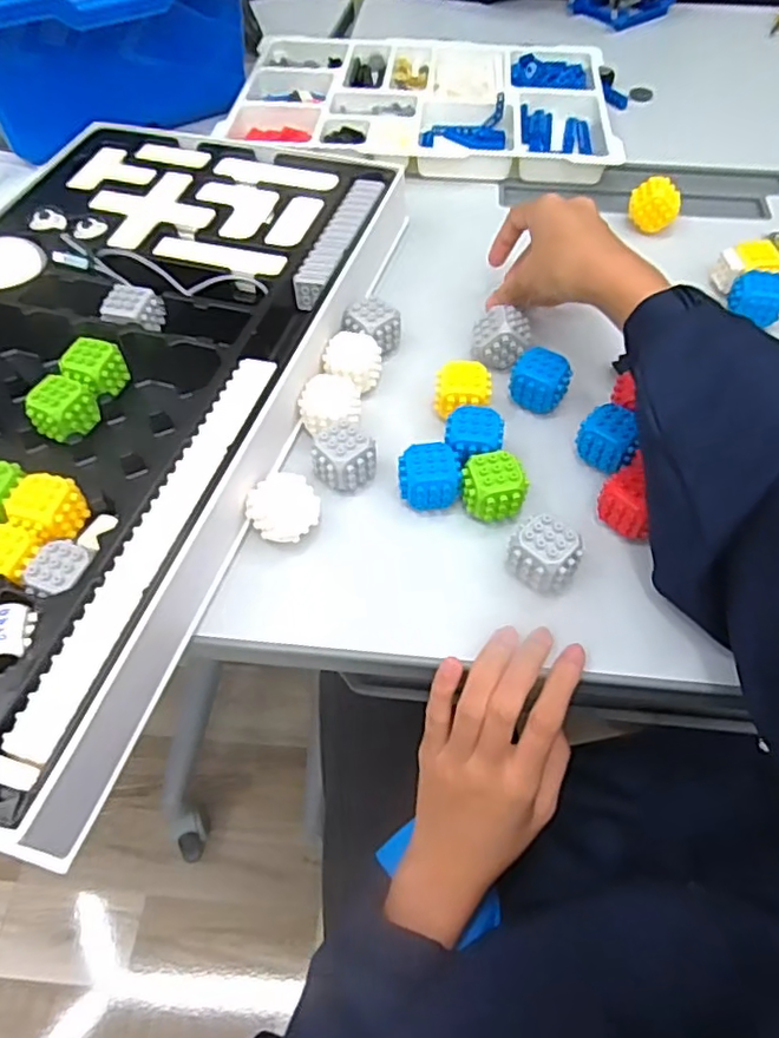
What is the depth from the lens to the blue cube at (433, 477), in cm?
43.1
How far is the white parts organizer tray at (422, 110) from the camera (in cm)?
71.3
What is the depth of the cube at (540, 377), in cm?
47.9
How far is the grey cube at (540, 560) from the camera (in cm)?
39.7
